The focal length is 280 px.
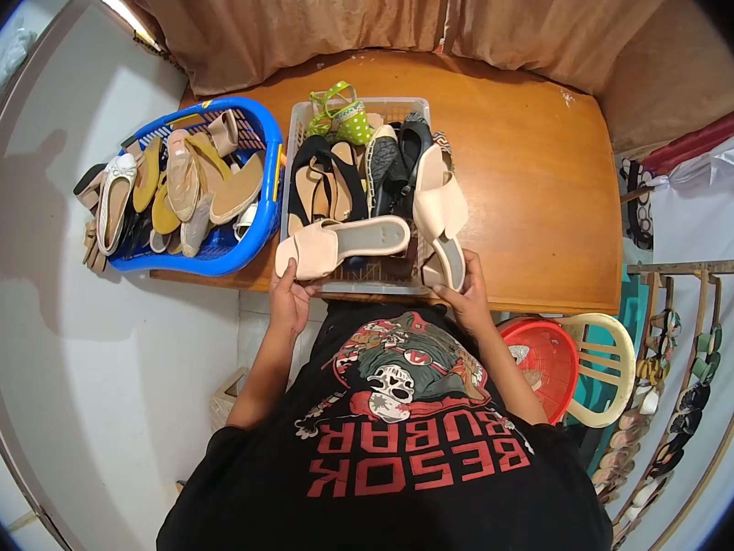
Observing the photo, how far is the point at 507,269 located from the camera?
2.243 ft

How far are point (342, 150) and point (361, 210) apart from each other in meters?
0.141

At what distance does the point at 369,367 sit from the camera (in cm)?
30.9

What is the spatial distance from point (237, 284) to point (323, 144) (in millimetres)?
459

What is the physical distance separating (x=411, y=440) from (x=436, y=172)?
34.8cm

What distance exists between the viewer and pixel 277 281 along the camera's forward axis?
482 millimetres

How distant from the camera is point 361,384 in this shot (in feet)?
0.928

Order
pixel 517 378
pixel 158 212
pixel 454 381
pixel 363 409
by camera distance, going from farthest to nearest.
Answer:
pixel 158 212 > pixel 517 378 > pixel 454 381 > pixel 363 409

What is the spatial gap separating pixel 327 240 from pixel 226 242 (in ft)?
1.380

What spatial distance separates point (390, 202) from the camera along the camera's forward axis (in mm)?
579

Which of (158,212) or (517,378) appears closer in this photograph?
(517,378)

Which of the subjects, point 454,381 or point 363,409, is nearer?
point 363,409

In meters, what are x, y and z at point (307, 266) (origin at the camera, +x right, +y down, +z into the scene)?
(-0.098, -0.014, 0.460)

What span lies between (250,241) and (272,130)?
0.229 meters

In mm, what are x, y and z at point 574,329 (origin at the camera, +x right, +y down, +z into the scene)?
(1062, 271, 1139)

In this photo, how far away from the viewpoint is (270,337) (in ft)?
1.452

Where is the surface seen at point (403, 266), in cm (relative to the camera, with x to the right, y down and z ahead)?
(8.8, -2.1, 67.4)

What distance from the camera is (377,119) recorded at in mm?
572

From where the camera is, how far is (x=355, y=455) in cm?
19.5

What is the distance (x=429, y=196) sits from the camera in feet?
1.229

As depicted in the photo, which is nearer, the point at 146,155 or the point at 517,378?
the point at 517,378

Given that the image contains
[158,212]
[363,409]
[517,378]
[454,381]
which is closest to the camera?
[363,409]

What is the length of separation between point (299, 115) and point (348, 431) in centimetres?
63.4
